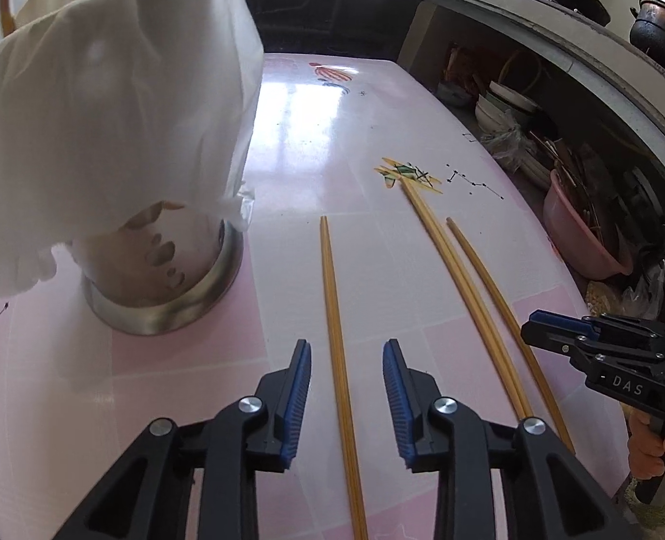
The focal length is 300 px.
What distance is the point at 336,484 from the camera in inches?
5.00

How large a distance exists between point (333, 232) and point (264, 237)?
5.0 centimetres

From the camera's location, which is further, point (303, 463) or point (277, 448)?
point (303, 463)

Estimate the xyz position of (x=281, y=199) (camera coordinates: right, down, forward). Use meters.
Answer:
(-0.040, -0.055, 0.227)

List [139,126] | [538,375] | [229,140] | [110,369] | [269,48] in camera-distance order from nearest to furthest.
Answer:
[139,126] < [229,140] < [110,369] < [538,375] < [269,48]

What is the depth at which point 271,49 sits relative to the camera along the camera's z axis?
3.662 ft

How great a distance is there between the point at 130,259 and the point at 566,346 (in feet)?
0.827

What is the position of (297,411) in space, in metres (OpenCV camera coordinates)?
(-0.011, 0.044, 0.084)

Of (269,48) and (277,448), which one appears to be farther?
(269,48)

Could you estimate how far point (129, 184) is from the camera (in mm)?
69

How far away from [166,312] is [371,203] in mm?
178

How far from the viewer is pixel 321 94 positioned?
352 mm

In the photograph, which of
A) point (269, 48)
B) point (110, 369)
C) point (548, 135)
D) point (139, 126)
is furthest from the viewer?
point (269, 48)

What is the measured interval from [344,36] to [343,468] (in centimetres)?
154.3

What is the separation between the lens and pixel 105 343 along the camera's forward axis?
13.7 cm

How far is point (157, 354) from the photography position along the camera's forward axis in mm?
144

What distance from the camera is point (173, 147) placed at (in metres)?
0.074

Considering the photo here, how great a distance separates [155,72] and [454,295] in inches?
8.65

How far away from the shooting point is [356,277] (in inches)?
7.94

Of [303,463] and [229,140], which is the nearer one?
[229,140]

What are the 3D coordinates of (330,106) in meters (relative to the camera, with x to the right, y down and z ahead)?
(-0.004, -0.205, 0.334)

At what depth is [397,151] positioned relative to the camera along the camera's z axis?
30.5cm

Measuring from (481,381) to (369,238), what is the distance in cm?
13.3
